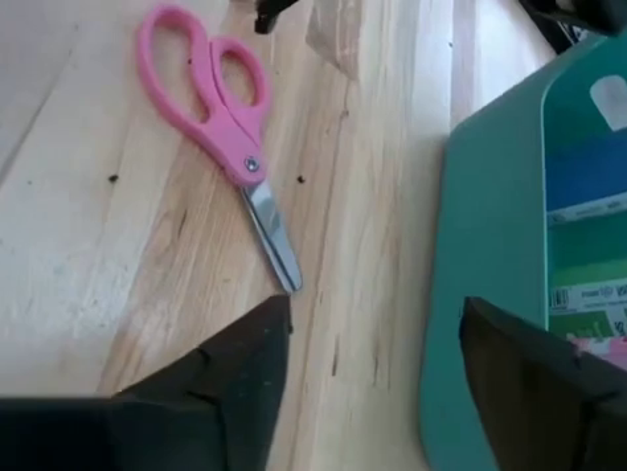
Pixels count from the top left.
side shift to align with the teal basket at (499, 253)	2.7 in to the right
pre-approach fingertip alignment for the scissors at (225, 134)	2.2 in to the left; 1.4 in up
the scissors at (225, 134) depth along approach from the jaw tips	3.3 in
forward gap from the gripper tips along the approach axis to the teal basket at (499, 253)	3.8 in
